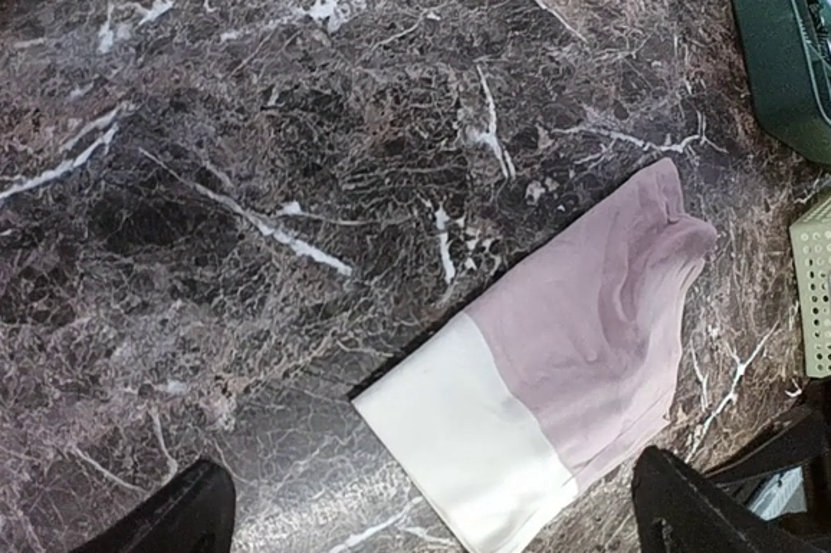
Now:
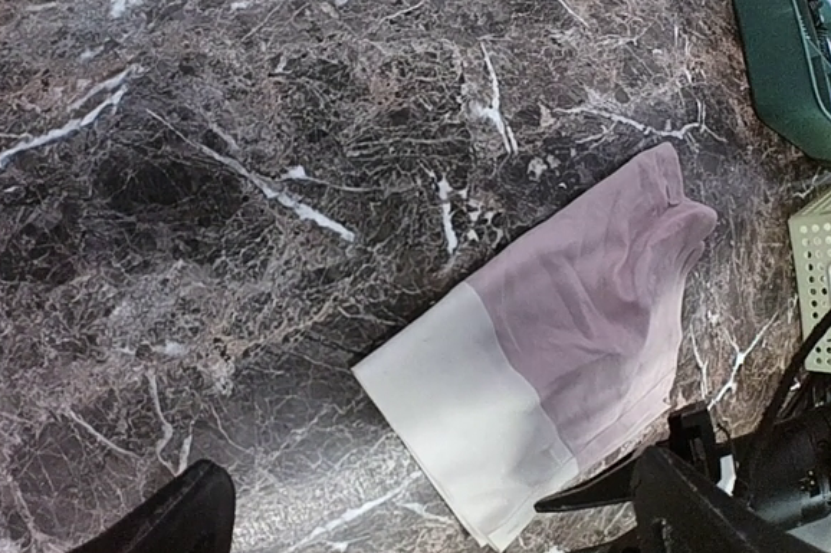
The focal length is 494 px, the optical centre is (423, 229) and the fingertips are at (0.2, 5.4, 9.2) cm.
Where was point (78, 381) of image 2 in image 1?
[83, 420]
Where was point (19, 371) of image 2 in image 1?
[24, 411]
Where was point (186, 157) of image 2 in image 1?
[180, 196]
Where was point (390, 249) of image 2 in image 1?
[388, 281]
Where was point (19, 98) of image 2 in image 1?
[11, 139]
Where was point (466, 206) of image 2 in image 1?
[463, 234]
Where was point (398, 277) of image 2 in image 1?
[396, 310]
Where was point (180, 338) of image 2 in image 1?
[181, 376]
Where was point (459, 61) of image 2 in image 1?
[455, 85]
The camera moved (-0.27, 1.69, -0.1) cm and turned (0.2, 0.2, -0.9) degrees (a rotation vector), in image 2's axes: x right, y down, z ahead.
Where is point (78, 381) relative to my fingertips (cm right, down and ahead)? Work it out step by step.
Same point in image 1: (83, 420)
Lens distortion: too large to triangulate
Estimated depth ≈ 17.1 cm
Right of the camera ≈ -15.0 cm
Down from the camera ≈ 6.6 cm
Offset = (right, down, depth) − fingertips = (-15.0, 6.6, 17.1) − (0.2, 5.4, 9.2) = (-15.2, 1.2, 7.9) cm
Between the fingers? no
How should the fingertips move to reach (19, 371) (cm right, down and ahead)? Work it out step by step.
Same point in image 1: (24, 411)
Lens distortion: too large to triangulate
Estimated depth ≈ 15.8 cm
Right of the camera ≈ -17.6 cm
Down from the camera ≈ 6.2 cm
Offset = (right, down, depth) − fingertips = (-17.6, 6.2, 15.8) − (0.2, 5.4, 9.2) = (-17.8, 0.8, 6.6) cm
Between the fingers? no
